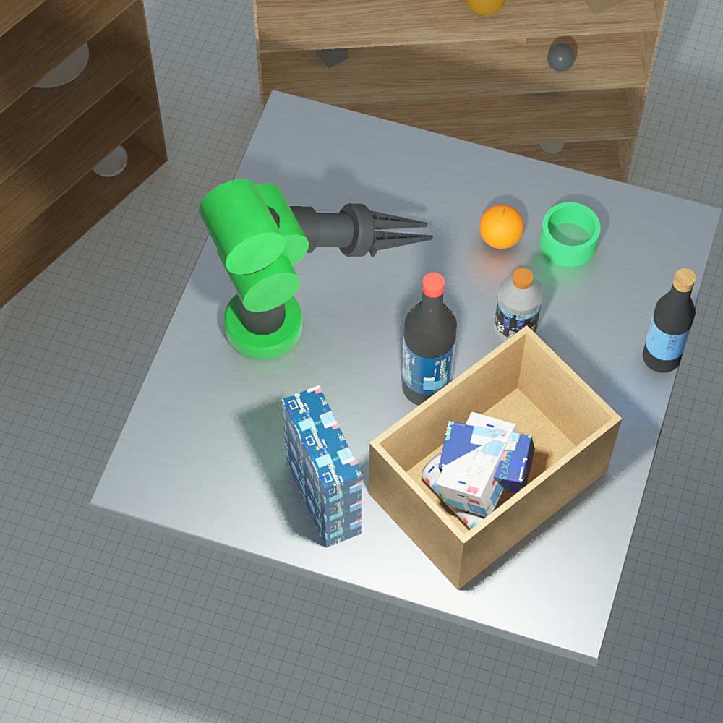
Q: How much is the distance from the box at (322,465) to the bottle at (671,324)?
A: 0.6m.
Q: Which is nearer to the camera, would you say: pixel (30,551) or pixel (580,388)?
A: Pixel (580,388).
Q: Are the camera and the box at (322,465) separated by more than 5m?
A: No.
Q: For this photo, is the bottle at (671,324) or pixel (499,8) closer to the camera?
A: The bottle at (671,324).
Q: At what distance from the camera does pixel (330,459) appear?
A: 2.5m.
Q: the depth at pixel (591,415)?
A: 2.6m.
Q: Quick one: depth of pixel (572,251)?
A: 2.8m.
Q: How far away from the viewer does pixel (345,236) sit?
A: 2.7m.
